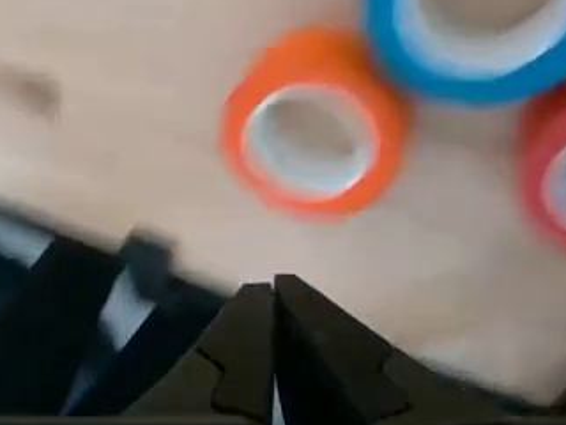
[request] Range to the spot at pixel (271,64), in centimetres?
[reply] 18.4 cm
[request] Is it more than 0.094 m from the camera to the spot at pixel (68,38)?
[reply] yep
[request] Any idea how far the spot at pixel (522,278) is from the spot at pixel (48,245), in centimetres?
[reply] 24.3 cm
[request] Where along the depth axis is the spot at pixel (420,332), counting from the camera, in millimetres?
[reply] 272 mm
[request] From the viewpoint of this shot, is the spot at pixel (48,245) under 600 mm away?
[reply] yep
